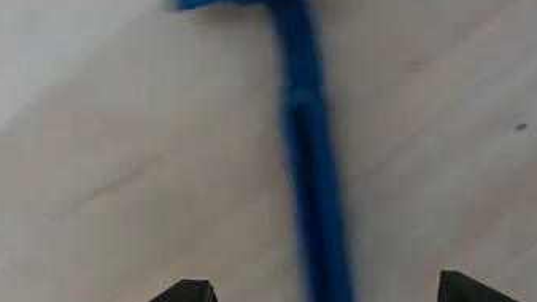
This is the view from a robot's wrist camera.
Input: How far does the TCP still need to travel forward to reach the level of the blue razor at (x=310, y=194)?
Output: 0.5 inches more.
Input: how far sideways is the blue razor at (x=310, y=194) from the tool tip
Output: Should be 0.1 inches to the left.
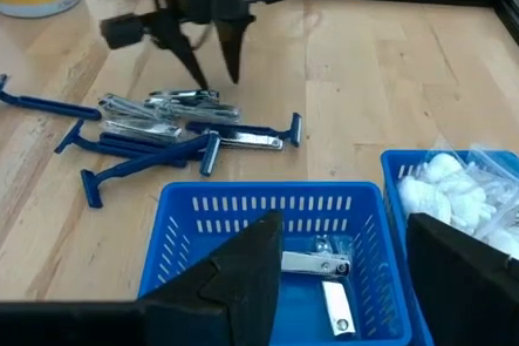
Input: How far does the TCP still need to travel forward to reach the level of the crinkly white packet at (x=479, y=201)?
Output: 5.0 inches more.
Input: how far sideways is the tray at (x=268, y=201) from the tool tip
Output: Should be 1.5 inches to the left.
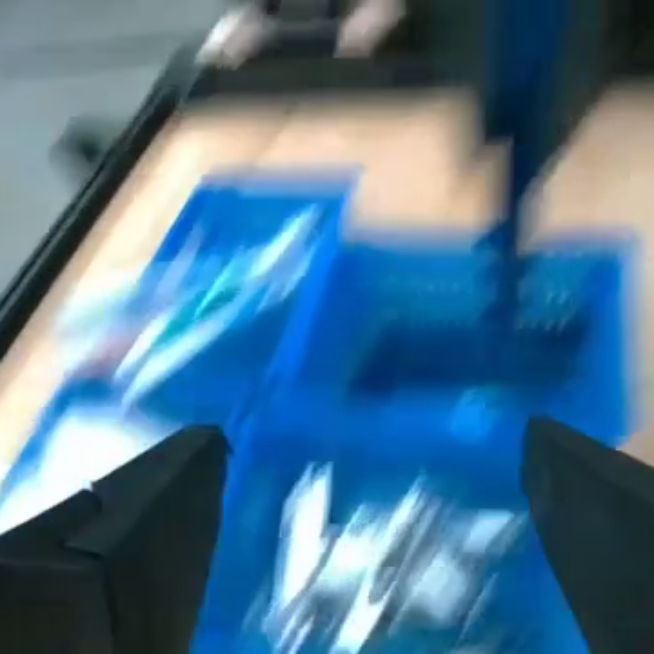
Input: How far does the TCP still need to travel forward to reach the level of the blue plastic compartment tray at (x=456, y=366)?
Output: 8.3 inches more.
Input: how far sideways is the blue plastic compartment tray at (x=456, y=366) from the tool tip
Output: Should be 2.7 inches to the right.
